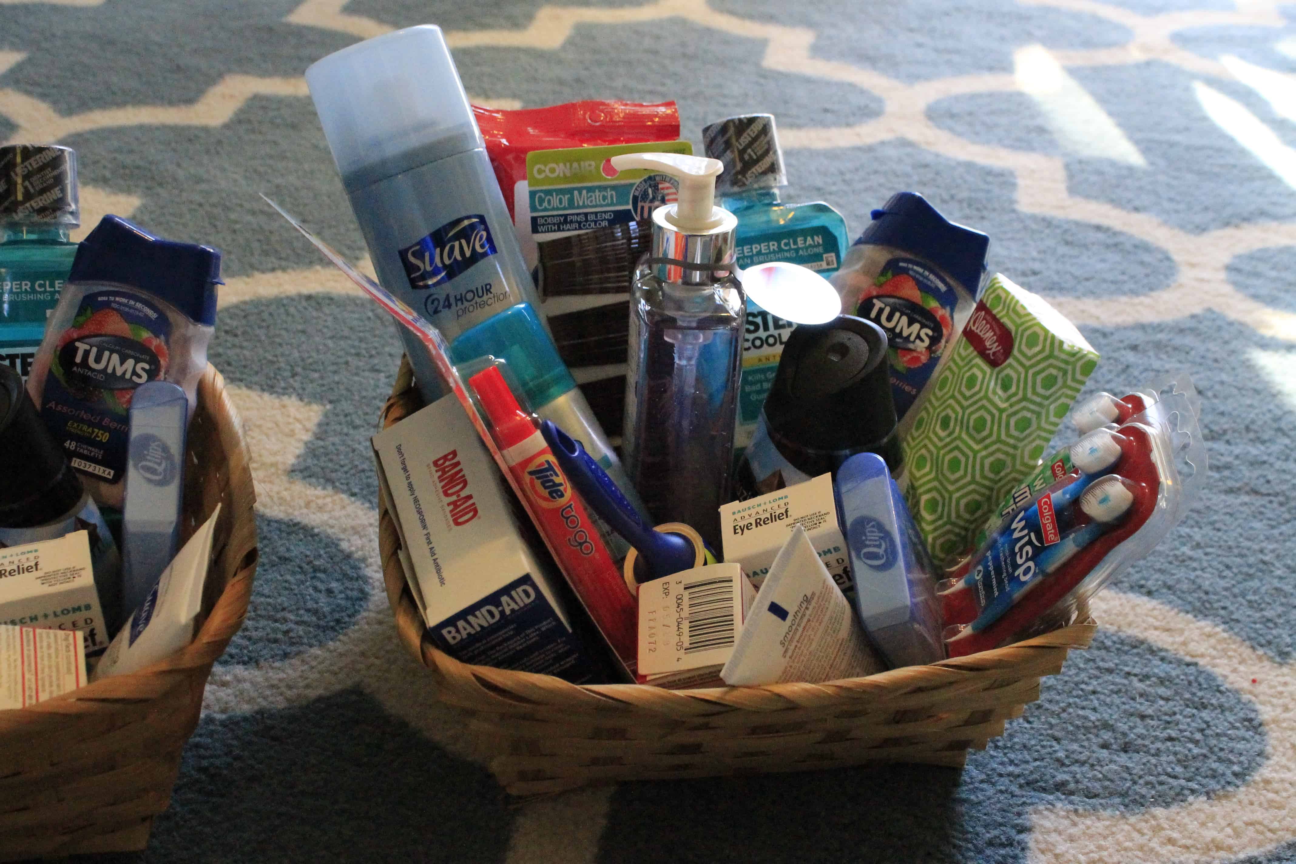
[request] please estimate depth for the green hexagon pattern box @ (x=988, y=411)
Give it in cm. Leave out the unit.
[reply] 74.7
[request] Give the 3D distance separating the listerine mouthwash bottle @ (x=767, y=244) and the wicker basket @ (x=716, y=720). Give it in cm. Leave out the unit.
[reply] 26.9
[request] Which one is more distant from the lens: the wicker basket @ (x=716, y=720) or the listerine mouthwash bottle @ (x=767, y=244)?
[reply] listerine mouthwash bottle
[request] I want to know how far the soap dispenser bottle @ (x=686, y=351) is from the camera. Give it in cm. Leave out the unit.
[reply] 72.3
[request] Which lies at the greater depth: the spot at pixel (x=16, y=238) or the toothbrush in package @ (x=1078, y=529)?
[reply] spot at pixel (x=16, y=238)
